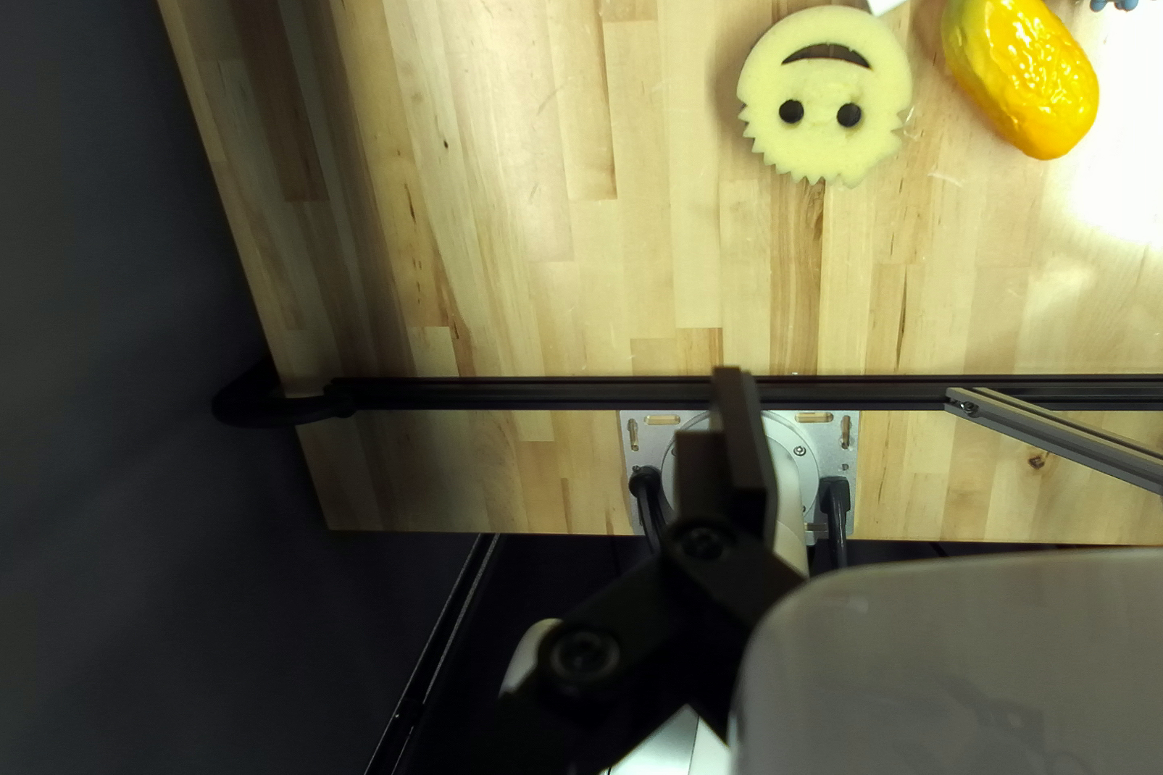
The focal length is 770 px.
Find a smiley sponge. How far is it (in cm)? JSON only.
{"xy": [824, 90], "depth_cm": 45.8}
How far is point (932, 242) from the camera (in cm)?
52.7
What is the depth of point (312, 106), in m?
0.53
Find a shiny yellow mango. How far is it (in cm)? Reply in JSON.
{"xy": [1018, 64], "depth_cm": 42.9}
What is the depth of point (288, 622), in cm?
69.1
